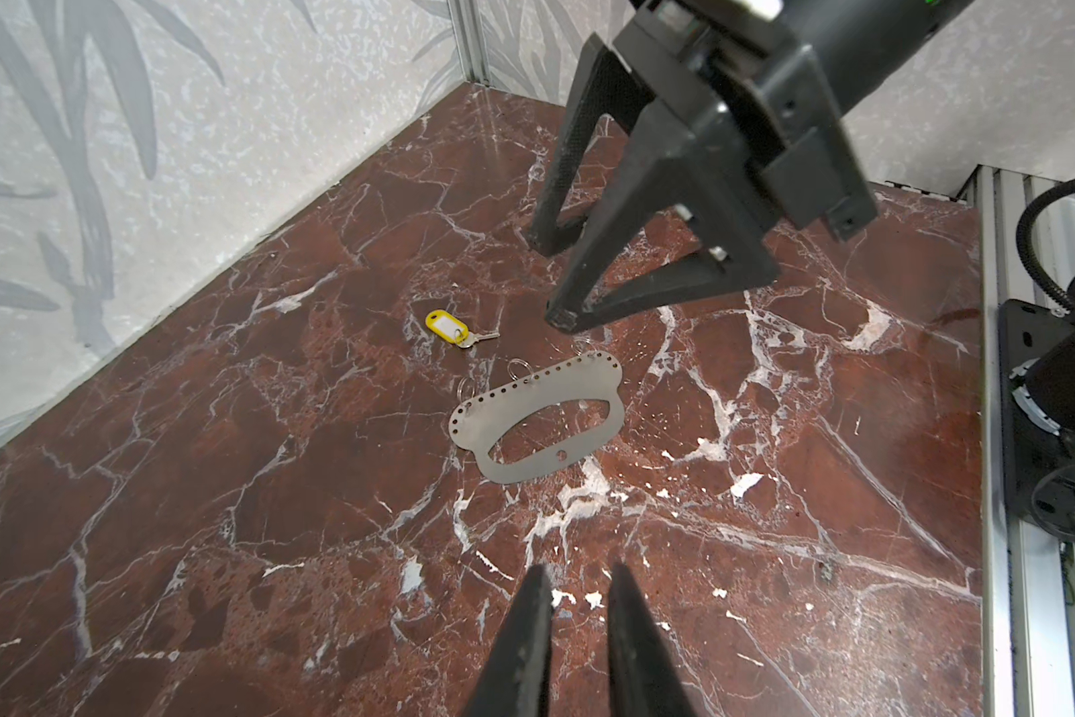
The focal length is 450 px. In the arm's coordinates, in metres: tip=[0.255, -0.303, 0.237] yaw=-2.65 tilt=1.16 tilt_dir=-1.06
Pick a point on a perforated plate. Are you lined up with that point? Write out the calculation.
Perforated plate: at (522, 401)
Going straight down, the gripper lands at: (595, 686)
Gap right in the image ~ -0.055 m
Gap up in the image ~ 0.181 m
Image right, in the arm's axes = (cos(yaw), sin(yaw)) = (cos(-2.65), sin(-2.65)) = (-0.882, -0.472)
Image up, in the arm's axes = (-sin(yaw), cos(yaw)) = (0.472, -0.882)
Move = gap right * image right + gap up * image up = -0.055 * (-0.882, -0.472) + 0.181 * (0.472, -0.882) = (0.134, -0.134) m
Target = tip + move = (0.255, -0.303) + (0.134, -0.134) = (0.389, -0.437) m
Distance to move = sqrt(0.134**2 + (-0.134)**2) = 0.190 m
Lined up (within 0.02 m)? 0.190 >= 0.02, so no
